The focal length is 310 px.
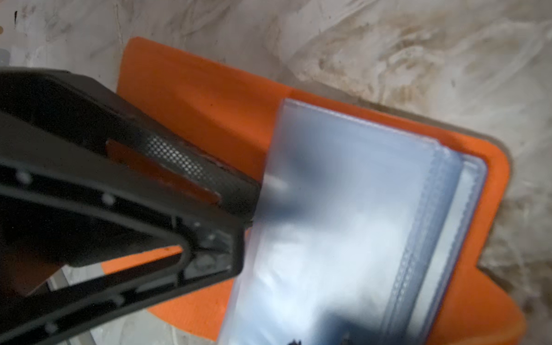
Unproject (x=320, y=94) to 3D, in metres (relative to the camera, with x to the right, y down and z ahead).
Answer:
(0.017, -0.027, 0.115)

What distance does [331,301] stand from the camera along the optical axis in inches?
3.73

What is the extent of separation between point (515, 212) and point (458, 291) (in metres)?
0.024

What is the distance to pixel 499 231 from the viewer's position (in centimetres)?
7.2

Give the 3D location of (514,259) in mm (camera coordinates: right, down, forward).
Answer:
(60, 20, 69)

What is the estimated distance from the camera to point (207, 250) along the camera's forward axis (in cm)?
8.4

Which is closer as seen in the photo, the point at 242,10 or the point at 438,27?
the point at 438,27

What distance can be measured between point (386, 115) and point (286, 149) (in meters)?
0.035

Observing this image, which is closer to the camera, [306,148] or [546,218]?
[546,218]

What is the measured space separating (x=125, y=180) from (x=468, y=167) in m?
0.084

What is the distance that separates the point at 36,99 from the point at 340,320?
118mm

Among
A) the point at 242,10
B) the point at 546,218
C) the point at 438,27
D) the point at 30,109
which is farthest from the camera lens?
the point at 242,10

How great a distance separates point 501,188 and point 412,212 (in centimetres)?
2.2

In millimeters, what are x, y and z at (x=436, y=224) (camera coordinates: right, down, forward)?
(42, 13, 75)

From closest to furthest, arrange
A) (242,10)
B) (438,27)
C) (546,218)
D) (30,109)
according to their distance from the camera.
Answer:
(546,218)
(438,27)
(30,109)
(242,10)

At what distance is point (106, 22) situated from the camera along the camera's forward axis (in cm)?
25.9

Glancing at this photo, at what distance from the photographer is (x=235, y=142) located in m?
0.123

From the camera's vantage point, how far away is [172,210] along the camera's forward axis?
0.079 m

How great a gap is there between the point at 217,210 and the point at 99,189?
1.02 inches

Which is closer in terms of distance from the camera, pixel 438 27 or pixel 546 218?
pixel 546 218

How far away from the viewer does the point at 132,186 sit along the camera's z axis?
0.079 metres

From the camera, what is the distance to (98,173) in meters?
0.077

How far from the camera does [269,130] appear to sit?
0.385 ft
